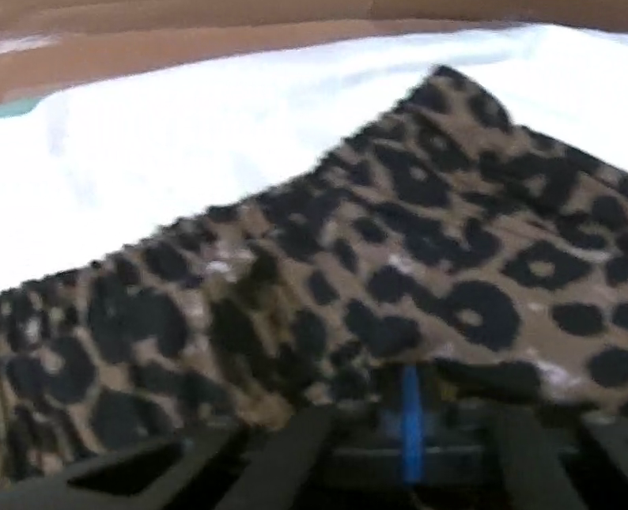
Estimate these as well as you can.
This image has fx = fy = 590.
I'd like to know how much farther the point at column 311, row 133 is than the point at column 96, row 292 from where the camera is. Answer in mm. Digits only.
50

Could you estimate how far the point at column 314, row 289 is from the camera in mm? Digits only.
166

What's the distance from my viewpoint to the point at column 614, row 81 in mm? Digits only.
237

